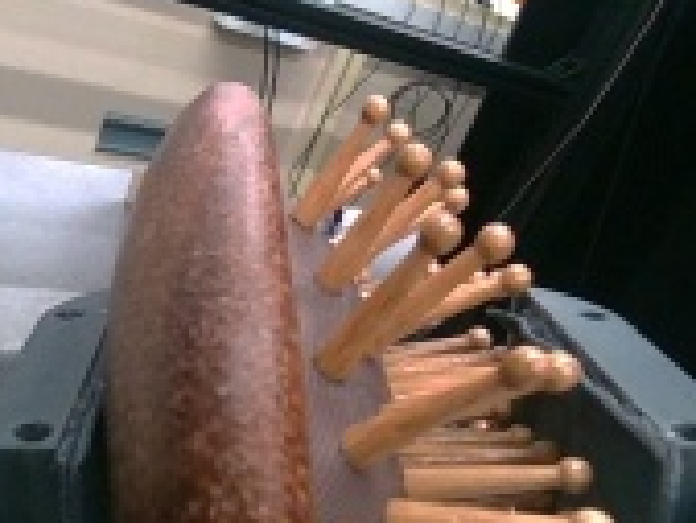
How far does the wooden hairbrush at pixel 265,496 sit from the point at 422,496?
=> 32 mm
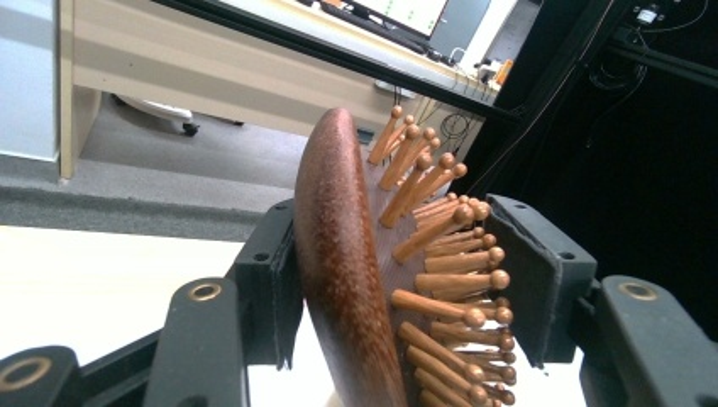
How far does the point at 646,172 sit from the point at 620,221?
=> 169 mm
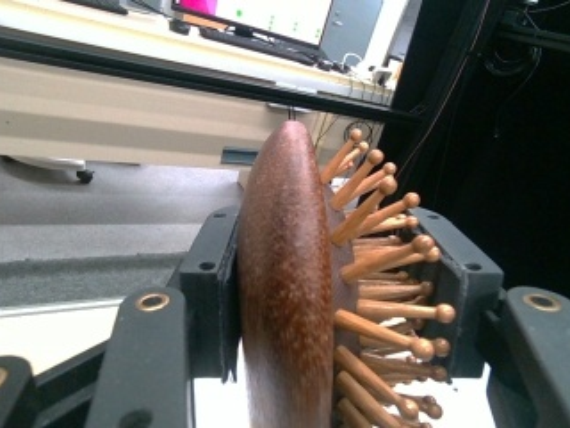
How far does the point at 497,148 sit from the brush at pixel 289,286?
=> 1445 mm
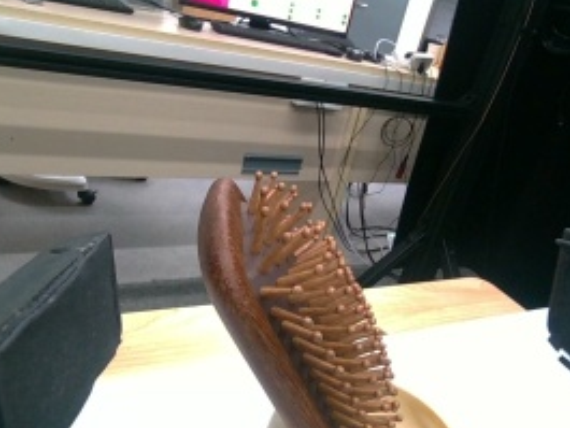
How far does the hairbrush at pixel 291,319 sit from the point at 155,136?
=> 1286 mm
